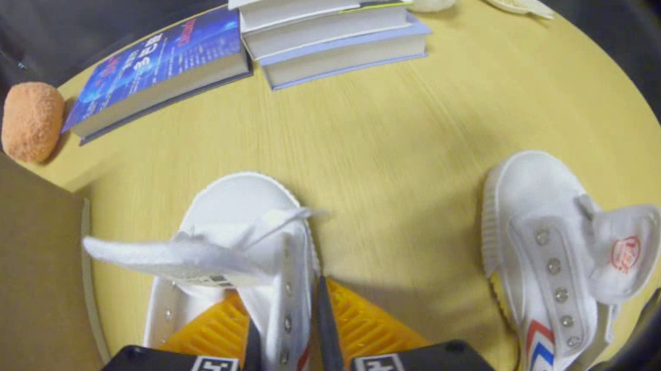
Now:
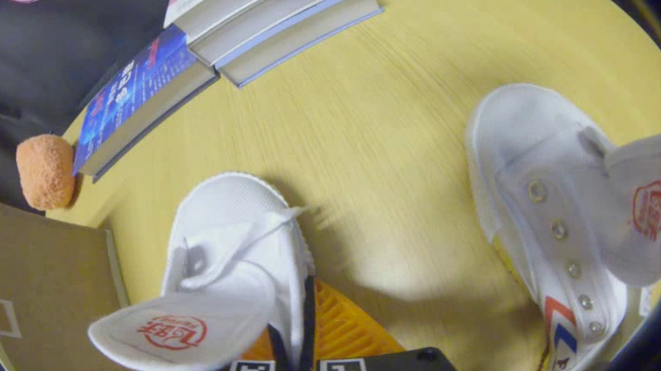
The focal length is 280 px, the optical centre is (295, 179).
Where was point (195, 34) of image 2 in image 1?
[252, 26]
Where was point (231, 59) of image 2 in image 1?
[279, 60]
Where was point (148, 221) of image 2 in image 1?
[137, 199]
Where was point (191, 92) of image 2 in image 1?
[219, 80]
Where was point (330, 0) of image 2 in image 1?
[388, 33]
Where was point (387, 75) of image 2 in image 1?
[420, 114]
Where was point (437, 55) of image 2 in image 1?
[466, 108]
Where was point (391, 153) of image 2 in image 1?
[412, 184]
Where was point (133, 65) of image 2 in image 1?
[161, 38]
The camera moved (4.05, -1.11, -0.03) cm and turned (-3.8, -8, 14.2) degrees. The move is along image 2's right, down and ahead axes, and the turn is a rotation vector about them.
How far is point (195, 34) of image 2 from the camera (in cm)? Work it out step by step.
Match in image 1: (252, 26)
Lens distortion: too large to triangulate
Depth by eye ≈ 19.7 cm
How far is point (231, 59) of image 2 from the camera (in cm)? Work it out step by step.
Match in image 1: (279, 60)
Lens distortion: too large to triangulate
Depth by eye ≈ 21.7 cm
